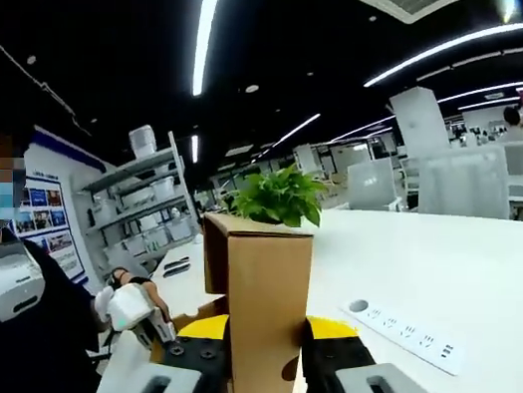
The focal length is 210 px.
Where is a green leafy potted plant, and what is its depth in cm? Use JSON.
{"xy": [281, 196], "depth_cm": 69.6}
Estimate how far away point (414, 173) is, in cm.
236.8
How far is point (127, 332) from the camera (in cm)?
48.8
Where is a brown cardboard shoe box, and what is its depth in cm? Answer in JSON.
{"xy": [257, 261], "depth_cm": 9.1}
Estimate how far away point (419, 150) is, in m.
3.72
